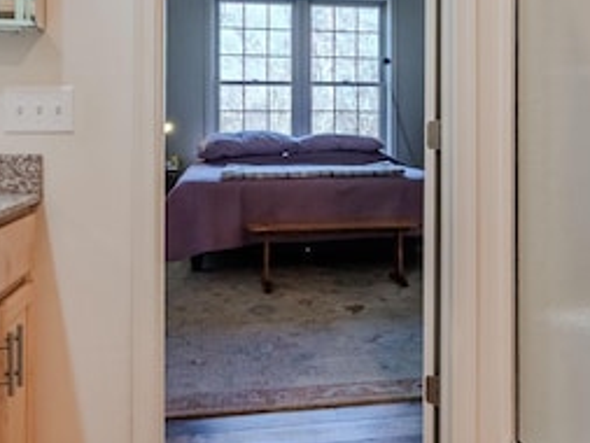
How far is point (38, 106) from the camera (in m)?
1.708
